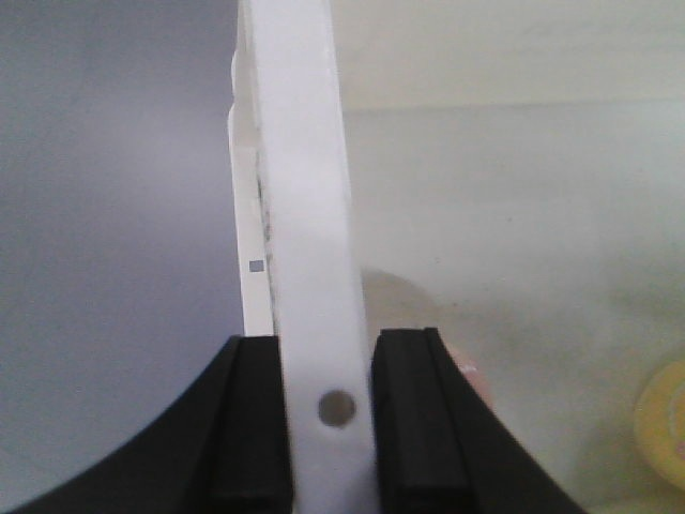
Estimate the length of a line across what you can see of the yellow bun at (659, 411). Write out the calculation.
True size ≈ 6.1 cm
Edges: (659, 372), (659, 473)
Apparent size = 473 - 372 = 101 px
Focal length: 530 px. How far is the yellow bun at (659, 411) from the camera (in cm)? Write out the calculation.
Distance = focal length × true size / apparent size = 530 × 6.1 / 101 = 32.0 cm
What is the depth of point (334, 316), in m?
0.088
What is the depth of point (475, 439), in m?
0.077
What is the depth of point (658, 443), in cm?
31.6
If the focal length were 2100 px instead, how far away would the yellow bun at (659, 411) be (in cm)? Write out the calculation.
Distance = focal length × true size / apparent size = 2100 × 6.1 / 101 = 126.8 cm
